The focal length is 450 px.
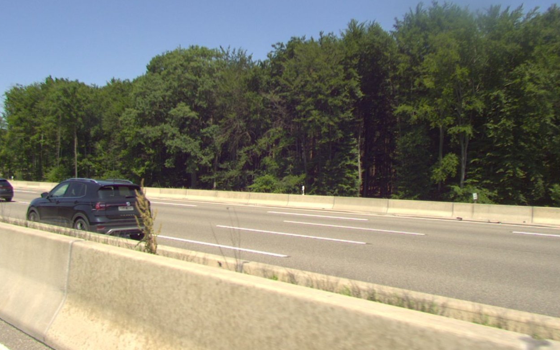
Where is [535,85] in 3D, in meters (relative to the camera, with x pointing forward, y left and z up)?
(46.95, -26.03, 8.92)

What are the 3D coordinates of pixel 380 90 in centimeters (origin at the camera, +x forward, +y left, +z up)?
(5977, -1322, 1094)

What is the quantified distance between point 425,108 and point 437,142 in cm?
1793

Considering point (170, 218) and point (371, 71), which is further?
point (371, 71)

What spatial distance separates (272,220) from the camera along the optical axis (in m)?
19.6

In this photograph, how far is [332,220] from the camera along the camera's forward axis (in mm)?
20590

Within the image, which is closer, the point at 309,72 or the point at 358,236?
the point at 358,236

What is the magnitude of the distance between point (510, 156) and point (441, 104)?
9154 millimetres

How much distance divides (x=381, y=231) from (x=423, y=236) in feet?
4.94

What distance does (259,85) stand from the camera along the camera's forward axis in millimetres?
62198

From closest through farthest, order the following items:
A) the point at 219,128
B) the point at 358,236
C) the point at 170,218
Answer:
the point at 170,218 → the point at 358,236 → the point at 219,128

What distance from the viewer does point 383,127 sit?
67590mm

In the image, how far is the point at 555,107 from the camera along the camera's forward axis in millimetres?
45074

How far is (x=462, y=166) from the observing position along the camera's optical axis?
5240 cm

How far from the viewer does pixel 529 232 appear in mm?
17466

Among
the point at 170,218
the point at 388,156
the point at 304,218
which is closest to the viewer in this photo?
the point at 170,218

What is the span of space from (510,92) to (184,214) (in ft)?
155

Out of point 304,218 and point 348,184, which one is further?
point 348,184

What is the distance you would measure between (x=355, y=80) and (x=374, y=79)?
5.42m

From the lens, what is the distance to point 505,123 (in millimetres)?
46503

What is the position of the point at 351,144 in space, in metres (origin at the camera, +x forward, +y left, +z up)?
(58.80, -9.25, 3.82)

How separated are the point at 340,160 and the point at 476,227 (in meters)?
40.7

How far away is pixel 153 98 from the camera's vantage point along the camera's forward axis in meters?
61.6
